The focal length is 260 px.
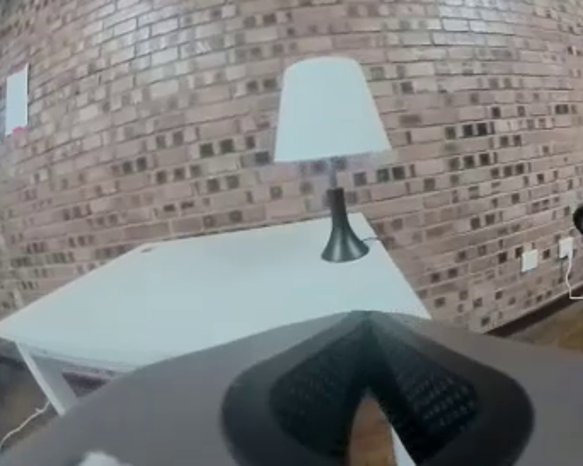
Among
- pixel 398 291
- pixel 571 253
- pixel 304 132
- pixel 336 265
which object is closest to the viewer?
pixel 398 291

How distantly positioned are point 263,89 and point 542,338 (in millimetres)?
1596

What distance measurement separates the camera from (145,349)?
1.118 feet

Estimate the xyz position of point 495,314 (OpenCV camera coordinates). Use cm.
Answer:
(88.0, 41.6, 92.3)

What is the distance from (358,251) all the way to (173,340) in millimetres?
338

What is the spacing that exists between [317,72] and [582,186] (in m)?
1.377

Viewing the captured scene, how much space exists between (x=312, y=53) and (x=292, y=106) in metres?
0.530

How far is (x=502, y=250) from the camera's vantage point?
0.842 meters

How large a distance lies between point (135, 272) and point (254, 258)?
0.332 meters

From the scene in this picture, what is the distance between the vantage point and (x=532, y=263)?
2.767 ft

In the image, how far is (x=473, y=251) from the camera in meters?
0.857

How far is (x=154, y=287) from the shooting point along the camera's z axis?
548mm

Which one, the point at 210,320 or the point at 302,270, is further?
the point at 302,270

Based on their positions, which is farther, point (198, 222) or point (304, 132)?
point (198, 222)

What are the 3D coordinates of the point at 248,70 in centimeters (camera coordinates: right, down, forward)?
(-17.1, -53.2, 77.7)

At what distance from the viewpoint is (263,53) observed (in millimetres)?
755

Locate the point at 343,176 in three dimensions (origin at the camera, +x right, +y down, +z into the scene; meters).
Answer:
(0.170, -0.188, 0.835)

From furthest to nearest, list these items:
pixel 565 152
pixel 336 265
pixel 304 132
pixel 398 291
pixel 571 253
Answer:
pixel 571 253 → pixel 565 152 → pixel 336 265 → pixel 304 132 → pixel 398 291

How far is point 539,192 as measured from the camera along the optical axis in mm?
757

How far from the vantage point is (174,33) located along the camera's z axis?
2.512 feet

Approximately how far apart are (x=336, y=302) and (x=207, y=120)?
0.760 metres

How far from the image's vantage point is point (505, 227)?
81.7 cm

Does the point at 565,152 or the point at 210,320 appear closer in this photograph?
the point at 210,320
